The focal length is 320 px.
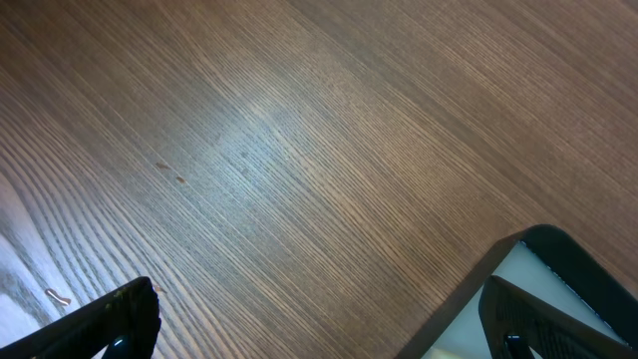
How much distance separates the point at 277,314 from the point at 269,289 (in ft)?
0.06

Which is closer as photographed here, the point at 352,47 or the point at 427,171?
the point at 427,171

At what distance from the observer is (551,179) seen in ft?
0.94

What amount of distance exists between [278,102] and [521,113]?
0.23 m

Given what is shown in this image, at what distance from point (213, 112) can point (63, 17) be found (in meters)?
0.17

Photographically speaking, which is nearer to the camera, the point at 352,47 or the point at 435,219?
the point at 435,219

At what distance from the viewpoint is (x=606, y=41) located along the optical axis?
0.33m

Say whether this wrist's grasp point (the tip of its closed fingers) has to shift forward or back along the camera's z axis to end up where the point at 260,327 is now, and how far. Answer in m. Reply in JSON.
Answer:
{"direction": "forward", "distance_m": 0.145}

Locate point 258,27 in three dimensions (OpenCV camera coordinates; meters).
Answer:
(-0.057, -0.144, 0.303)

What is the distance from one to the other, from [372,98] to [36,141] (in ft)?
0.93

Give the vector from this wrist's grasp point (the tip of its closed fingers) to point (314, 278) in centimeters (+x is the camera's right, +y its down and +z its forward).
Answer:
(-0.3, 4.3, 15.6)

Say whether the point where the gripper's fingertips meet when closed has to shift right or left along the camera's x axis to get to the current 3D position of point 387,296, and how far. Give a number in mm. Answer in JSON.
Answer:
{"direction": "right", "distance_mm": 54}

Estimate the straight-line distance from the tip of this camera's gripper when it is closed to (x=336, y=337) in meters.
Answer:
0.17

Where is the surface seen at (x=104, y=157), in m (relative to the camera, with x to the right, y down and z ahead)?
(-0.176, -0.019, 0.263)

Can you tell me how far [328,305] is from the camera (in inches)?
9.74

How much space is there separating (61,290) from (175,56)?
21.0 centimetres

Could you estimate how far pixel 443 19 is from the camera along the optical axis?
320 millimetres

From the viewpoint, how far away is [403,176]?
27.7cm

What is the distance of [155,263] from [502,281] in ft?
0.79

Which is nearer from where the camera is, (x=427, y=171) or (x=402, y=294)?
(x=402, y=294)

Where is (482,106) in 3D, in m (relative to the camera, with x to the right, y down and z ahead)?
(0.152, -0.069, 0.300)

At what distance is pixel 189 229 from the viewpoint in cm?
25.4

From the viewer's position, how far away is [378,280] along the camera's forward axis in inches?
10.03

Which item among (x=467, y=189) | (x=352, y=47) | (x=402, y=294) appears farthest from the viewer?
(x=352, y=47)

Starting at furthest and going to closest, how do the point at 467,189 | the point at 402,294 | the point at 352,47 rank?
the point at 352,47, the point at 467,189, the point at 402,294

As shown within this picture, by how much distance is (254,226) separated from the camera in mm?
258

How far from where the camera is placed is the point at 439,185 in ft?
0.91
